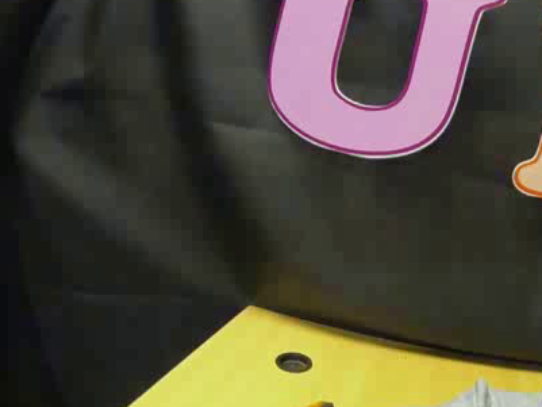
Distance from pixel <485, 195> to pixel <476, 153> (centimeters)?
6.6 cm.
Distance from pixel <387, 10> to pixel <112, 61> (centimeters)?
42.3 cm.
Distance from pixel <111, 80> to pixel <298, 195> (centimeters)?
36.7 cm.
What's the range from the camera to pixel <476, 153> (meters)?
0.503 m.
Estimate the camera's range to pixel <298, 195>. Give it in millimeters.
618 mm.
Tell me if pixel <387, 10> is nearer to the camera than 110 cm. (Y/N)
Y.
